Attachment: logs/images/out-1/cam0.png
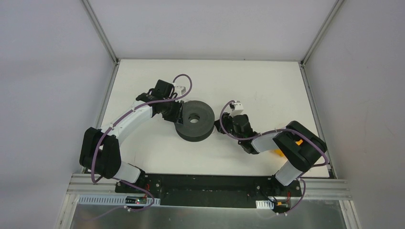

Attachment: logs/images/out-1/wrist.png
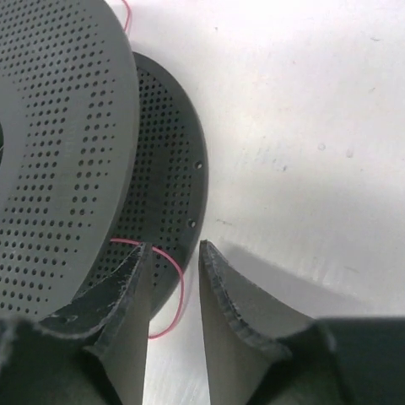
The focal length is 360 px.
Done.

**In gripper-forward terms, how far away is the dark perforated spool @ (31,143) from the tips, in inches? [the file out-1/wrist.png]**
1.3 inches.

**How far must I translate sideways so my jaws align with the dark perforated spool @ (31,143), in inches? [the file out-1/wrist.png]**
Left 2.3 inches.

